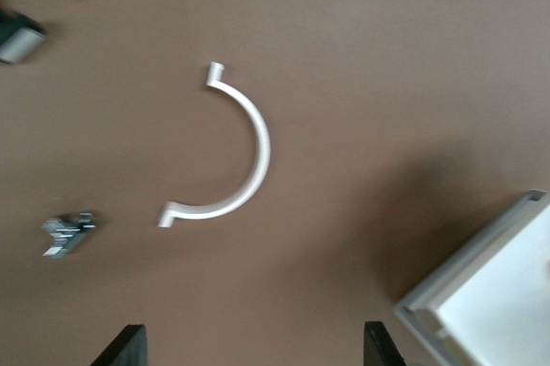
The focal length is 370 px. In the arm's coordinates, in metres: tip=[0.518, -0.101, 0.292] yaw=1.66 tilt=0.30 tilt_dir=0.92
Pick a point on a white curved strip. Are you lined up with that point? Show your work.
White curved strip: pixel (175, 209)
Going straight down, the gripper lands at: (216, 176)
Error right in the picture ≈ -0.049 m
Error up in the picture ≈ -0.033 m
Picture right, in the arm's axes = (cos(yaw), sin(yaw)) = (cos(1.66), sin(1.66)) = (-0.089, 0.996)
Picture up, in the arm's axes = (-sin(yaw), cos(yaw)) = (-0.996, -0.089)
Move = error right × picture right + error up × picture up = -0.049 × (-0.089, 0.996) + (-0.033) × (-0.996, -0.089) = (0.037, -0.046) m
New position = tip + move = (0.518, -0.101) + (0.037, -0.046) = (0.555, -0.147) m
Length of the move = √(0.037² + (-0.046)²) = 0.059 m
Lined up (within 0.02 m)? 0.059 ≥ 0.02, so no
